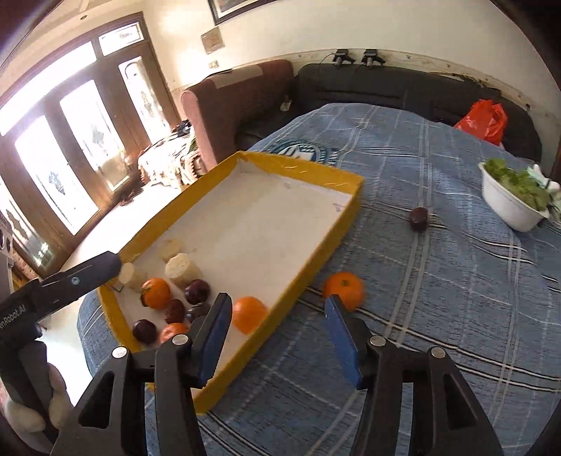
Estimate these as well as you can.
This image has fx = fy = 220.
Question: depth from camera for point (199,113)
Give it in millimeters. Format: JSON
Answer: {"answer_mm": 1036}

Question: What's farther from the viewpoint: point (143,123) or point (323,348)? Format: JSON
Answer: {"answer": "point (143,123)"}

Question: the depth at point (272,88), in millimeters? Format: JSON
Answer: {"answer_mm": 1291}

